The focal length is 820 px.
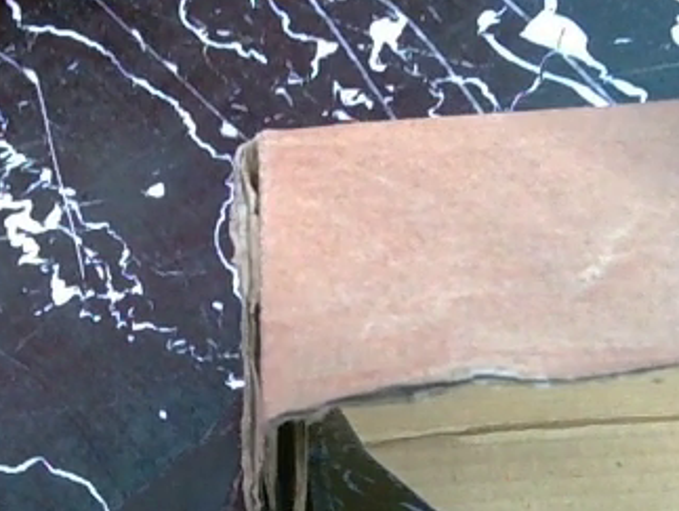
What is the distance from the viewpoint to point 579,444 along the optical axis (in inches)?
7.18

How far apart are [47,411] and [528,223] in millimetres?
136

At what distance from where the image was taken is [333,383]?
76 mm

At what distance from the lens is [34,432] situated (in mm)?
183

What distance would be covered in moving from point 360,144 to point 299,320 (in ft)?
0.099

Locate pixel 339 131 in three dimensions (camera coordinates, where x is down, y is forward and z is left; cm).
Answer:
(-1.6, 10.6, 0.0)

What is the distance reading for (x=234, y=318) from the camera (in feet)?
0.646

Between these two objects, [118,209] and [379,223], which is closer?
[379,223]

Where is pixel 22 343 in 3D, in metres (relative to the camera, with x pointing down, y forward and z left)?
(0.021, 0.195, 0.077)

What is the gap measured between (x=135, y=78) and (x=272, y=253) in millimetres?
166

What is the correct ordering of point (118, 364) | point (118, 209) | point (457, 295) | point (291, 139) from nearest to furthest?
1. point (457, 295)
2. point (291, 139)
3. point (118, 364)
4. point (118, 209)

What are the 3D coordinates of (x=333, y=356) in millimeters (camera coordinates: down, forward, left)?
(10, 78, 1)

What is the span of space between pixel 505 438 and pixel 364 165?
10.1 cm

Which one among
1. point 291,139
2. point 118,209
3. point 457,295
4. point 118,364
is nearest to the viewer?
point 457,295

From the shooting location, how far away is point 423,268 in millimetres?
86

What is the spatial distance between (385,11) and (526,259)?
17.8 cm

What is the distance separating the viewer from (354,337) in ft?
0.261

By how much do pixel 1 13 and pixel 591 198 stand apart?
0.729ft

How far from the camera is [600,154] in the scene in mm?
100

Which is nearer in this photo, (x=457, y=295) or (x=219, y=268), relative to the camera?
(x=457, y=295)

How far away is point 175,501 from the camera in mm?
89

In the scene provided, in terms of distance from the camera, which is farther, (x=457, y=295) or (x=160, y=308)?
(x=160, y=308)

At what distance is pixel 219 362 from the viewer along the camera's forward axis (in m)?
0.191
